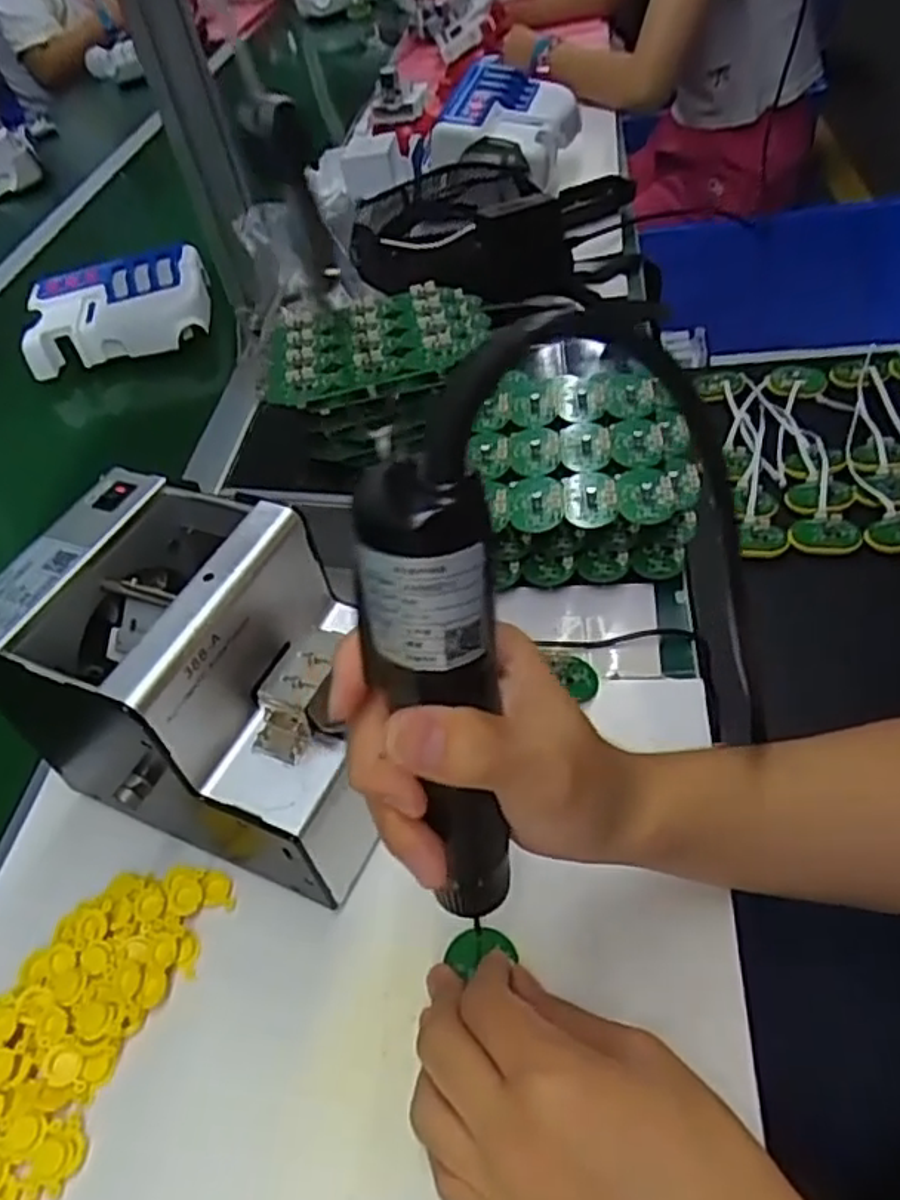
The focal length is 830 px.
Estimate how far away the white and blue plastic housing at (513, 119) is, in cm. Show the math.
Edge pixels: (450, 96), (567, 146)
True size ~ 15.4 cm
Size in pixels = sqrt((567 - 450)**2 + (146 - 96)**2) = 127 px
Depth = focal length * true size / size in pixels = 830 * 15.4 / 127 = 100.6 cm
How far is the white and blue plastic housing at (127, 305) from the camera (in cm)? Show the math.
Edge pixels: (22, 337), (210, 292)
True size ~ 20.0 cm
Size in pixels = sqrt((210 - 22)**2 + (337 - 292)**2) = 193 px
Depth = focal length * true size / size in pixels = 830 * 20.0 / 193 = 86.0 cm
